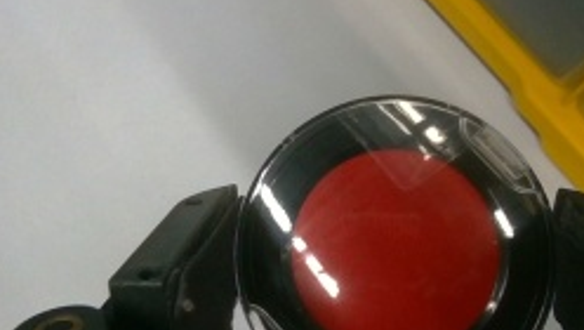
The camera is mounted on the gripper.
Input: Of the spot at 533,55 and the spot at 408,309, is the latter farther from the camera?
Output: No
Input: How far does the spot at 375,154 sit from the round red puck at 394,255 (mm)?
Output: 17mm or so.
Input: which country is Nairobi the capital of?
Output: Kenya
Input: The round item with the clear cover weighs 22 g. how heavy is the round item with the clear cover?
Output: It weighs 22 g.
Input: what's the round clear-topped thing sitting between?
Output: It's between two black gripper-like parts, one on its left and one on its right.
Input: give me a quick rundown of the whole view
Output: A round black item with a shiny clear cover and a red disc inside sits between two dark jaw-like parts. The surface behind it is plain and whitish-grey, and part of a yellow-edged object shows in the top right corner.
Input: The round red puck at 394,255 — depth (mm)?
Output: Approximately 83mm.
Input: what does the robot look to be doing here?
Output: It seems to be gripping, or about to grip, a round black item with a red centre.
